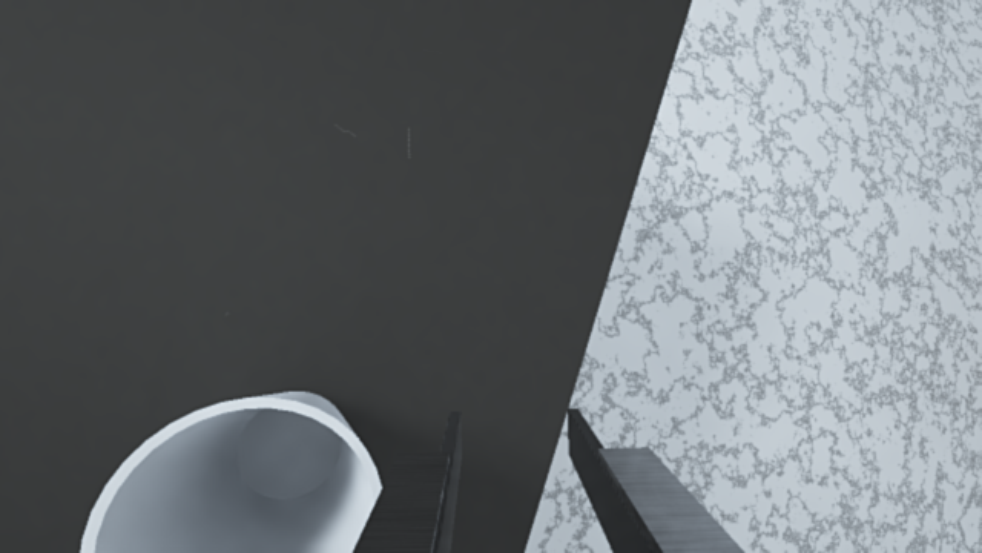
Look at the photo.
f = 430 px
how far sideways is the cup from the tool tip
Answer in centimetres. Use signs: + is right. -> -12.7
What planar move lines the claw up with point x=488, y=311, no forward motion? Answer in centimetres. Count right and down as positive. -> (-0.9, -3.5)
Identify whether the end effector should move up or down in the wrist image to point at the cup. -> down
